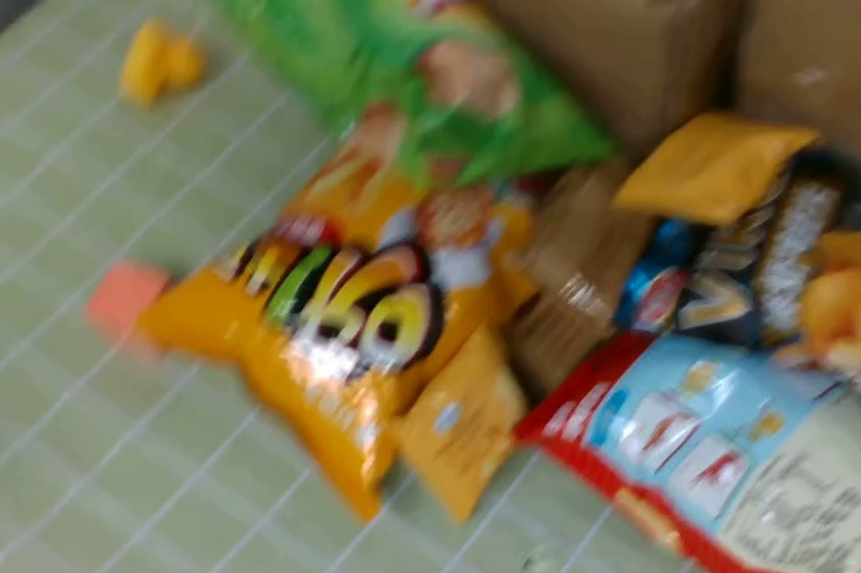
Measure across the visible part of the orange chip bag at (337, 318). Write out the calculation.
Actual size ≈ 14.3 cm
Edge pixels: (267, 403), (446, 189)
Size in pixels = √((446 - 267)² + (403 - 189)²) = 279 px
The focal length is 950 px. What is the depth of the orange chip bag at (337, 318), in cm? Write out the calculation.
Distance from the camera = focal length · actual size / size in pixels = 950 · 14.3 / 279 = 48.7 cm
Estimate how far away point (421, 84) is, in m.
0.441
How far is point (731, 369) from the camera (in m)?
0.457
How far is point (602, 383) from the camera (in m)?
0.475
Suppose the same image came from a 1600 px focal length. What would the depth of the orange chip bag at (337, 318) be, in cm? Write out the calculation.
Distance from the camera = focal length · actual size / size in pixels = 1600 · 14.3 / 279 = 82.0 cm
